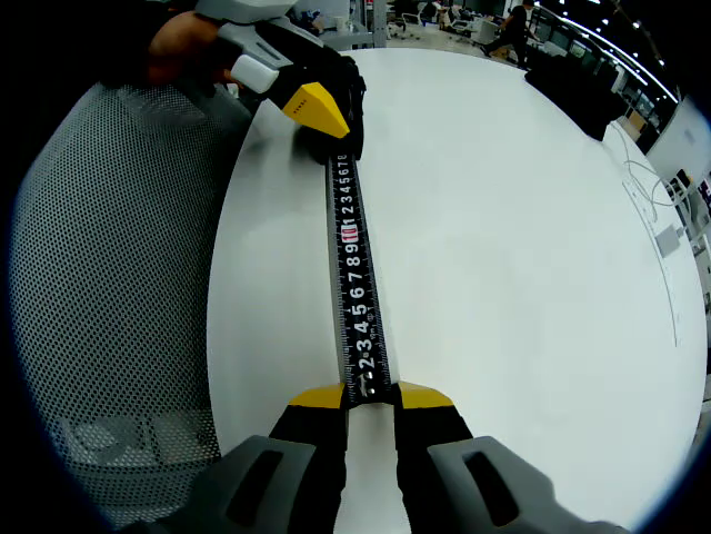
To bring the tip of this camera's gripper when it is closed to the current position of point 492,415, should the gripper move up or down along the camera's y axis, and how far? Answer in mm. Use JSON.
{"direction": "down", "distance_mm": 29}

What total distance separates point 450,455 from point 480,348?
3.73 inches

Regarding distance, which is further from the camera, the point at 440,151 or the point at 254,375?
the point at 440,151

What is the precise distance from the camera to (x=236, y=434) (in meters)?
0.114

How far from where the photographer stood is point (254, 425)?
118mm

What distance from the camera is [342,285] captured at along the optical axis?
0.451ft

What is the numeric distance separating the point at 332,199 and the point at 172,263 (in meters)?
0.144

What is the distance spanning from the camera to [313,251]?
0.160m

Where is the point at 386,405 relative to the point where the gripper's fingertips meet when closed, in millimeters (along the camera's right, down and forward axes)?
(8, 12, -8)

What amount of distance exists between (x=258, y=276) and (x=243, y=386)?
3.04 inches

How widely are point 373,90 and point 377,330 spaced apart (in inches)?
11.86

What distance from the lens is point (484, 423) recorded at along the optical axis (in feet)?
0.373

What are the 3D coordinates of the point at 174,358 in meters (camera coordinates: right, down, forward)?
(-0.144, 0.065, 0.128)

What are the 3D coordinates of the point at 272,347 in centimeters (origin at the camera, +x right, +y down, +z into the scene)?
(-5.8, 4.7, 13.7)

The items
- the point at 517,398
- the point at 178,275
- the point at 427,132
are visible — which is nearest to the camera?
the point at 517,398

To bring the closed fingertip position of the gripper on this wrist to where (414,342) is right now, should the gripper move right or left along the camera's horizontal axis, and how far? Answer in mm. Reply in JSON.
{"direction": "right", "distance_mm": 26}

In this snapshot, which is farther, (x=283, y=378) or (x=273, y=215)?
(x=273, y=215)

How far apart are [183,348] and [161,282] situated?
0.055 m

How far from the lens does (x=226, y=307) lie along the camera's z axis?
148 mm

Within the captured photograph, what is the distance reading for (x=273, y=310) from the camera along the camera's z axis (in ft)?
0.479

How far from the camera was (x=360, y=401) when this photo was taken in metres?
0.110

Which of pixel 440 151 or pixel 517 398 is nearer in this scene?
pixel 517 398

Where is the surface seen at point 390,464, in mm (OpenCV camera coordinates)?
(16, 115, 108)

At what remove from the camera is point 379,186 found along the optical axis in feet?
0.589

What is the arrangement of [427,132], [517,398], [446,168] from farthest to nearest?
1. [427,132]
2. [446,168]
3. [517,398]

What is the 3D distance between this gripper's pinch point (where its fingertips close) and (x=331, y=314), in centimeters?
4.8

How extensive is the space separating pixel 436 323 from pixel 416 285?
0.090 feet
